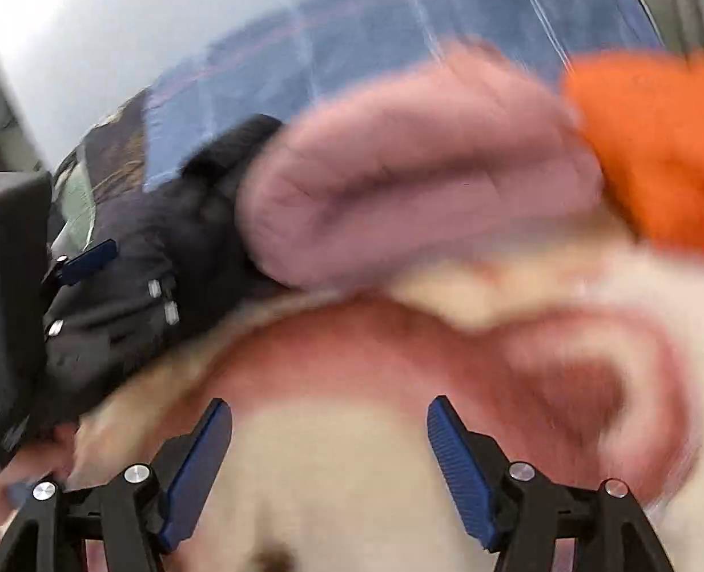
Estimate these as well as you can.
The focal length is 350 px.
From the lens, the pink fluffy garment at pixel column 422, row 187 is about eighteen centimetres away.
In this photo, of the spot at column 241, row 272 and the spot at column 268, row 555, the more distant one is the spot at column 241, row 272.
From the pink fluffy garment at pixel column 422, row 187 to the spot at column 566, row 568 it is eighteen centimetres.
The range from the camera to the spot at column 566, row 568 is six centimetres.
